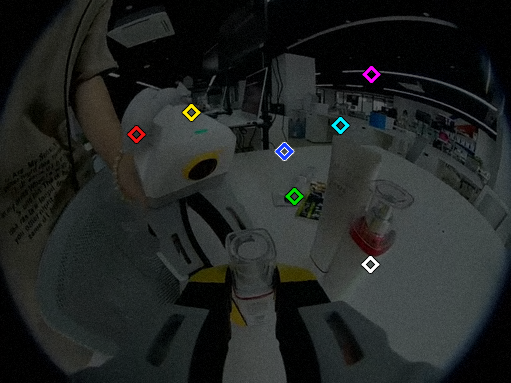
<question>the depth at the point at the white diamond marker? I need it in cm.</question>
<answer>10.3</answer>
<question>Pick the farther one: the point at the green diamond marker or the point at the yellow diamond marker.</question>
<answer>point at the green diamond marker</answer>
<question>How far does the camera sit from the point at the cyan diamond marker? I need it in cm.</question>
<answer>256.8</answer>
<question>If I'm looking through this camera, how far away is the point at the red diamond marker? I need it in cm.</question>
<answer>8.0</answer>
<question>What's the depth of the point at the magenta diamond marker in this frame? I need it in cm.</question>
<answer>314.1</answer>
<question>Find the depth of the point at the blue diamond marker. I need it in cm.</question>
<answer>72.8</answer>
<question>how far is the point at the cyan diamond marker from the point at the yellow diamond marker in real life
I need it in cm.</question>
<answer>315.4</answer>
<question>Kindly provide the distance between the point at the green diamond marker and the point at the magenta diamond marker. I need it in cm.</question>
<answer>563.2</answer>
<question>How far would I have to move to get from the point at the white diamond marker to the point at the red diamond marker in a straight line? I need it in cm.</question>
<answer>19.2</answer>
